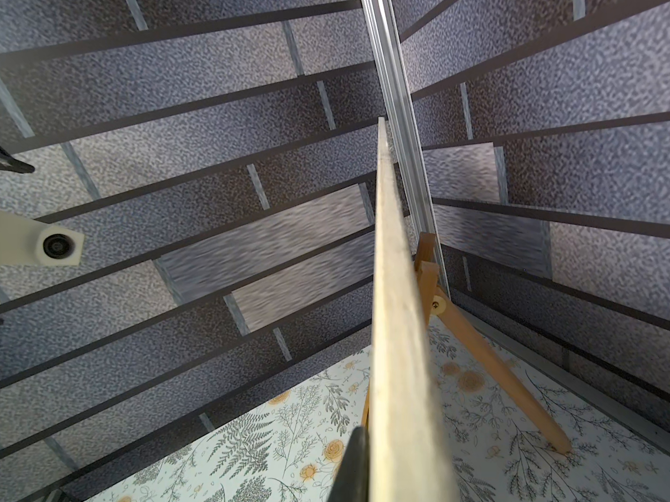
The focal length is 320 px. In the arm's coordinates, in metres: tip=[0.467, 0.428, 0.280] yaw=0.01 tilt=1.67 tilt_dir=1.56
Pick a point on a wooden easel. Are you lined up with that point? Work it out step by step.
Wooden easel: pixel (522, 399)
Spot straight below the gripper: below the image
Gap right in the image ≈ 0.098 m
Gap up in the image ≈ 0.176 m
Image right, in the arm's axes = (cos(yaw), sin(yaw)) = (cos(0.01), sin(0.01)) = (1.000, 0.010)
Image up, in the arm's axes = (-sin(yaw), cos(yaw)) = (-0.010, 1.000)
Move = gap right × image right + gap up × image up = 0.098 × (1.000, 0.010) + 0.176 × (-0.010, 1.000) = (0.096, 0.177) m
New position = tip + move = (0.467, 0.428) + (0.096, 0.177) = (0.563, 0.605) m
Distance to move = √(0.096² + 0.177²) = 0.201 m
Lined up (within 0.02 m)? 0.201 ≥ 0.02, so no
